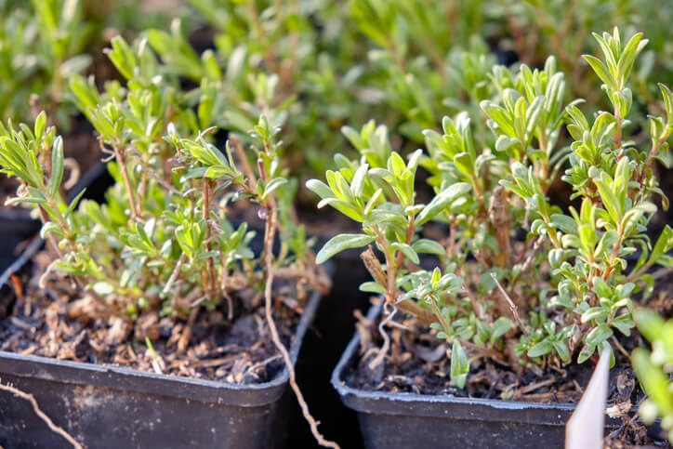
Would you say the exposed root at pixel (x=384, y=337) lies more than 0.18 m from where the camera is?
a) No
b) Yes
b
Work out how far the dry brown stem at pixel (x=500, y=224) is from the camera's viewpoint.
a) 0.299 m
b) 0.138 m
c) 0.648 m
a
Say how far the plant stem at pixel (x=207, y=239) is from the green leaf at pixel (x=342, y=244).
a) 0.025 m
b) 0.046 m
b
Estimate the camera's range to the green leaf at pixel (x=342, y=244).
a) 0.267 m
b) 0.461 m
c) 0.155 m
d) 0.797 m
a
